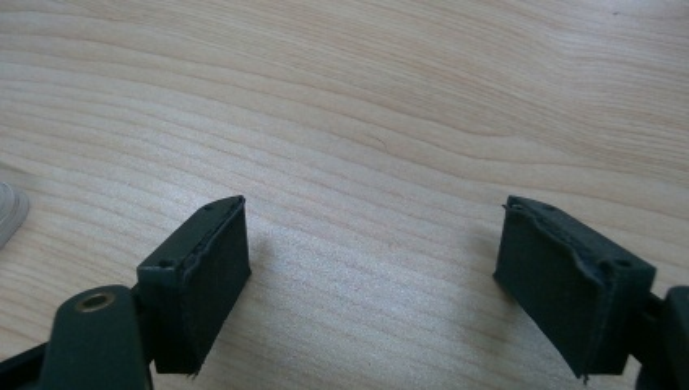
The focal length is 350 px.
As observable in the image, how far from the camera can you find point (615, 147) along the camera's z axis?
0.394 ft

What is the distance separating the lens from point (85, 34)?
5.72 inches

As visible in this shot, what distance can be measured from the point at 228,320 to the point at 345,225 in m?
0.04

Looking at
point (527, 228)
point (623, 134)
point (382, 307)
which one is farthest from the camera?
point (623, 134)

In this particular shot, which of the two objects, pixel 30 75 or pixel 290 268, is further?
pixel 30 75

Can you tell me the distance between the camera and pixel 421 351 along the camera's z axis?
0.308 ft

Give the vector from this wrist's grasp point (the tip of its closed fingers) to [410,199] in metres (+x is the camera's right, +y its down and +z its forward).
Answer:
(0.012, -0.005, 0.000)

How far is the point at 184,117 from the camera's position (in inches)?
5.00

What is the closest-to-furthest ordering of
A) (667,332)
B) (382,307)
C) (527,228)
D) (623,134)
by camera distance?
(667,332) < (527,228) < (382,307) < (623,134)

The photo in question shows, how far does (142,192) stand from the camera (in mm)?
114

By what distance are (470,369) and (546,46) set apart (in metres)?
0.13

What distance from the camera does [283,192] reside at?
0.11 meters

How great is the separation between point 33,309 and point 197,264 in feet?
0.24

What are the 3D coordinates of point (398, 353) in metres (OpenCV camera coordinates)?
(0.015, 0.042, 0.094)

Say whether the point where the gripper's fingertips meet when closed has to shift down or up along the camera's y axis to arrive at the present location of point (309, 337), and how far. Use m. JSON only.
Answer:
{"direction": "down", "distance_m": 0.032}

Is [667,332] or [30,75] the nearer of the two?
[667,332]

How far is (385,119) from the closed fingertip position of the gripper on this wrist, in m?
0.04

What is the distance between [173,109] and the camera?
0.13 meters

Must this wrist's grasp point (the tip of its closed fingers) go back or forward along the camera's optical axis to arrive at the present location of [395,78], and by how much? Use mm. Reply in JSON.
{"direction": "forward", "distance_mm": 21}

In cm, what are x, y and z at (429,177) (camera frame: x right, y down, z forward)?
(2.8, -0.5, 11.6)

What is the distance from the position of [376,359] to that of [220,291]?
1.81 inches

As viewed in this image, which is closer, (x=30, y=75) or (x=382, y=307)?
(x=382, y=307)

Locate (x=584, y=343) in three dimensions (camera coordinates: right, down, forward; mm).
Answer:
(43, 27, 63)

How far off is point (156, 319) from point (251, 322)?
3.9cm

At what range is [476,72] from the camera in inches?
5.31

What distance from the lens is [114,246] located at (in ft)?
0.35
